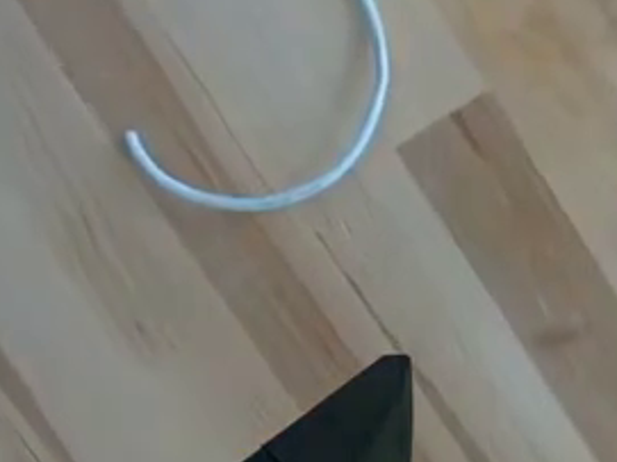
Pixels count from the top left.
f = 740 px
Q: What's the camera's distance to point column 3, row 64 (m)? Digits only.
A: 0.297
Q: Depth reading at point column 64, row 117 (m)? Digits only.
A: 0.296
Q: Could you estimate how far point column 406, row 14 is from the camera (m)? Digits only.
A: 0.284
